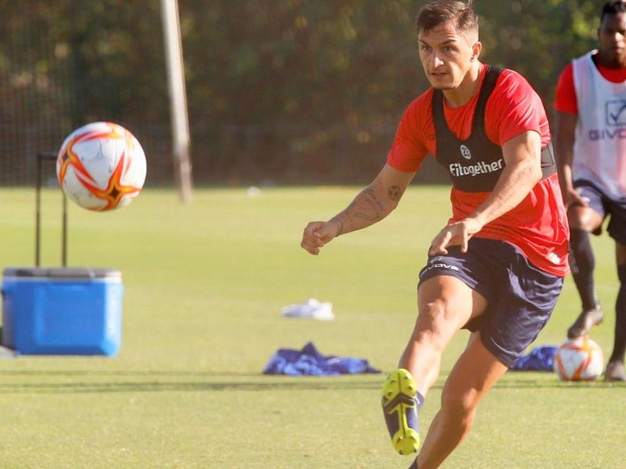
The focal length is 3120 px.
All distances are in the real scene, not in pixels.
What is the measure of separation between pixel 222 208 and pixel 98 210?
156 feet

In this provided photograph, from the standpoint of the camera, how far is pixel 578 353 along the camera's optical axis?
18.7 metres

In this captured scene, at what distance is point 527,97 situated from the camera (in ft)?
37.4

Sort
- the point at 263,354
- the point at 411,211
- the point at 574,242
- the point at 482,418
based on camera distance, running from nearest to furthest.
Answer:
the point at 482,418 → the point at 574,242 → the point at 263,354 → the point at 411,211

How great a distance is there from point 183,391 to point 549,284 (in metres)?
7.27

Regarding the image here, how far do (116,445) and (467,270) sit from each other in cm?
391

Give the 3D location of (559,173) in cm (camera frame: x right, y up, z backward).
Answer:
(148, 37, -1868)

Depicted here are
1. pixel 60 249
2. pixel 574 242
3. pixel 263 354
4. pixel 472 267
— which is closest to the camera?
pixel 472 267

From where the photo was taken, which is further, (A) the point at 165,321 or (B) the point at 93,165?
(A) the point at 165,321

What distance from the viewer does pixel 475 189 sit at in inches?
462

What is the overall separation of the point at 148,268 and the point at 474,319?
90.2 feet

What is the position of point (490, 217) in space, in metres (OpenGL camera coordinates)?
(0.61, 0.06, -10.67)

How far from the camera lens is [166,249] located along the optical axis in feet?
146

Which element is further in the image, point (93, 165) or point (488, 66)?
point (93, 165)

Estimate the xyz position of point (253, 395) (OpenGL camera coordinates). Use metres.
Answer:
(-0.35, -0.93, -18.09)

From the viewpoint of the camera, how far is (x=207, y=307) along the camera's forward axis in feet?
97.2

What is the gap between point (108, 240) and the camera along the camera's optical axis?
48.2m

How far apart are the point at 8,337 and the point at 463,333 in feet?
15.0

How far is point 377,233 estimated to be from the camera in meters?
49.8

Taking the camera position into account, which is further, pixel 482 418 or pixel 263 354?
pixel 263 354

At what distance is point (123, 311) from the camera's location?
29.0m

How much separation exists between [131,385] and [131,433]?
12.1 feet

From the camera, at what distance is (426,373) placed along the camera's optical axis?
10431mm
